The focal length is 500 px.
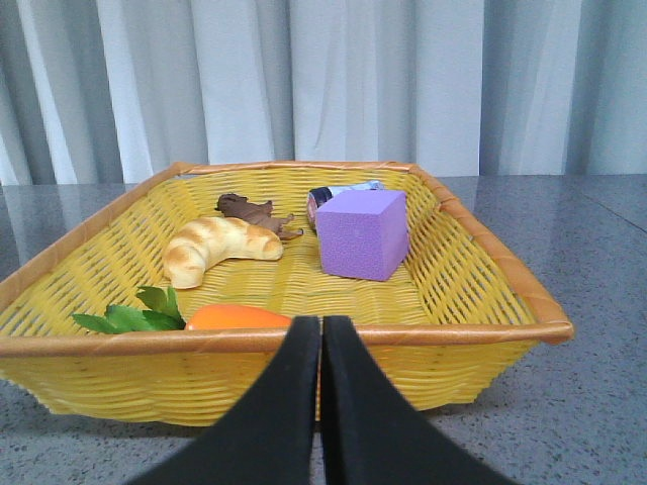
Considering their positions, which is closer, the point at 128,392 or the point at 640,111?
the point at 128,392

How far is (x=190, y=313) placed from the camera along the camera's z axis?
363 millimetres

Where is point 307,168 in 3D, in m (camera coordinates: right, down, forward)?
(-0.014, -0.070, 0.559)

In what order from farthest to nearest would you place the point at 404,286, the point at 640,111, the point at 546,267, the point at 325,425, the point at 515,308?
1. the point at 640,111
2. the point at 546,267
3. the point at 404,286
4. the point at 515,308
5. the point at 325,425

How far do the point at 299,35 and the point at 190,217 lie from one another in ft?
0.948

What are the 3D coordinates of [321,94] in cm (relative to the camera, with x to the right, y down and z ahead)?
(0.2, -18.4, 67.3)

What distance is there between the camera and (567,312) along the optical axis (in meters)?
0.370

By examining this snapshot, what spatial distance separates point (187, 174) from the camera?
54.2 centimetres

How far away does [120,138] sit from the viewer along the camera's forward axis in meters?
0.721

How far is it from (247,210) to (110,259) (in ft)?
0.545

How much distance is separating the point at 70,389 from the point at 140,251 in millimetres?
186

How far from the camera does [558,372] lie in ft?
0.993

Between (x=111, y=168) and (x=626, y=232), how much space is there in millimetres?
694

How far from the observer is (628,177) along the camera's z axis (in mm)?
702

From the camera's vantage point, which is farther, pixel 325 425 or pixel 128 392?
pixel 128 392

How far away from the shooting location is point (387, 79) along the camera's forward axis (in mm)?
683

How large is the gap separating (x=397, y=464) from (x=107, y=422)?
0.842 feet

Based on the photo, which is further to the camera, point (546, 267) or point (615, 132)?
point (615, 132)

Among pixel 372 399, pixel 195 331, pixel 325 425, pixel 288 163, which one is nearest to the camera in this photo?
pixel 372 399

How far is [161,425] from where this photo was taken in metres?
0.268

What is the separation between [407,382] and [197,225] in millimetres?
259

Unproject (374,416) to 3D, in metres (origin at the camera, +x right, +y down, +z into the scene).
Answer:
(0.008, 0.027, 0.073)

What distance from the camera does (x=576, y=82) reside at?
691 mm
